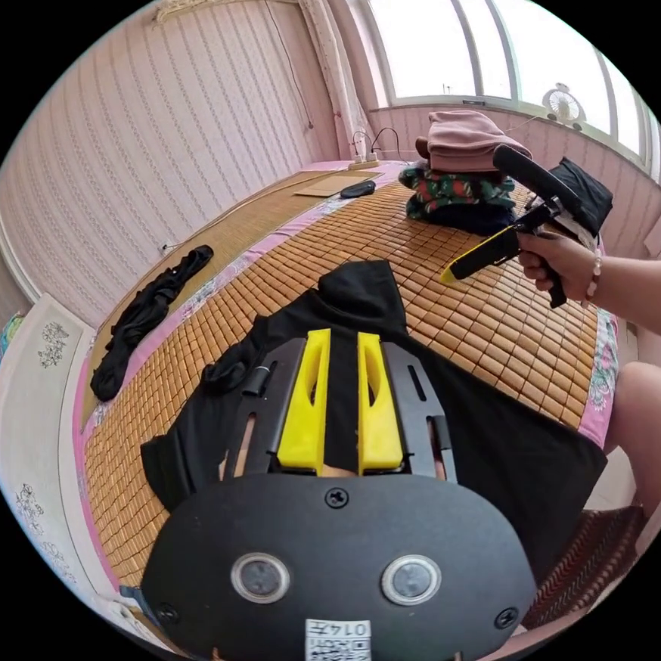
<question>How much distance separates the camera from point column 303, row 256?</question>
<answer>53.9 cm.</answer>
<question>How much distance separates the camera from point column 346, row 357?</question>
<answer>31.9 cm.</answer>
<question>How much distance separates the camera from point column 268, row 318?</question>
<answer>40.5 cm.</answer>
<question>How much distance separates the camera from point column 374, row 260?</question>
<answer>43.1 cm.</answer>
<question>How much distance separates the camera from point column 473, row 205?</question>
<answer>41.4 cm.</answer>
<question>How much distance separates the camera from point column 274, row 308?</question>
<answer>44.5 cm.</answer>
